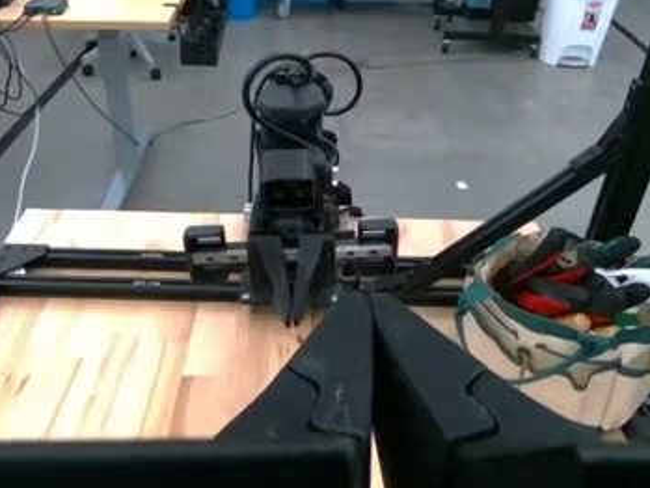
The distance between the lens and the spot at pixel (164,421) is 608 mm.
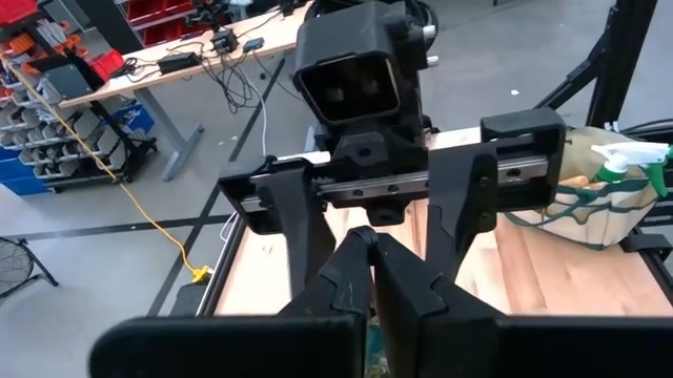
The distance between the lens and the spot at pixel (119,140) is 2793 mm.
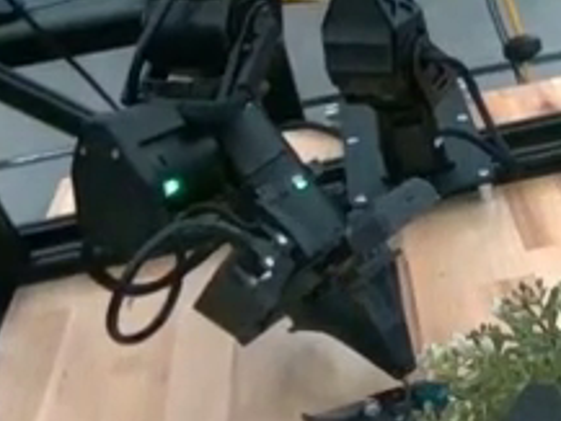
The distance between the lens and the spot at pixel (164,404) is 609 mm.
